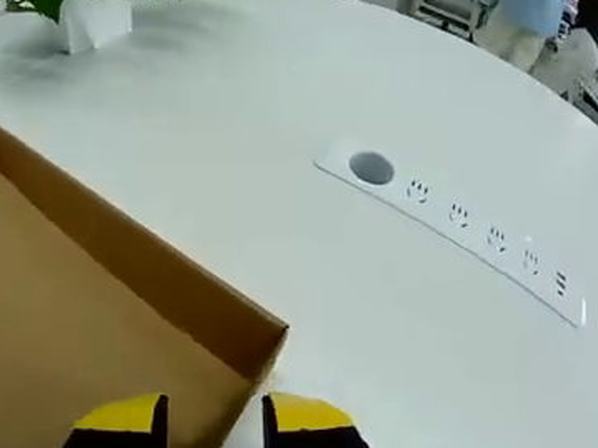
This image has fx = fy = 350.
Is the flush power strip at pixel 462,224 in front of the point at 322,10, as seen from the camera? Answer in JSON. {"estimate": true}
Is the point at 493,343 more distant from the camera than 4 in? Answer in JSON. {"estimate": true}
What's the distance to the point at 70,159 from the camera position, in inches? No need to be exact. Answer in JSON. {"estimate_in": 10}
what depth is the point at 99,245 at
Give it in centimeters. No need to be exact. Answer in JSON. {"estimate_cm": 19}
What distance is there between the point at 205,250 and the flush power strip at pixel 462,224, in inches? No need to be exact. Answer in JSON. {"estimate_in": 8}
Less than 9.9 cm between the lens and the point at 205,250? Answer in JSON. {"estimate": false}
